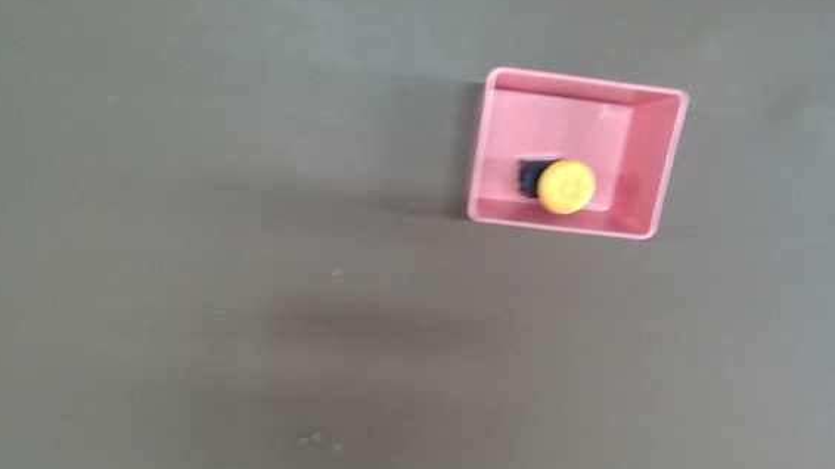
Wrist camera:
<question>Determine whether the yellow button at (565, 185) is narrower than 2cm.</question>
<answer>No.</answer>
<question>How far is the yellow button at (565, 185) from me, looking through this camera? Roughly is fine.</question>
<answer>41cm.</answer>
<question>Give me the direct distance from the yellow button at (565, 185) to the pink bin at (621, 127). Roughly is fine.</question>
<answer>11cm.</answer>
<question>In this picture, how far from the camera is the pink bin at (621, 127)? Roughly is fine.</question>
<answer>48cm.</answer>
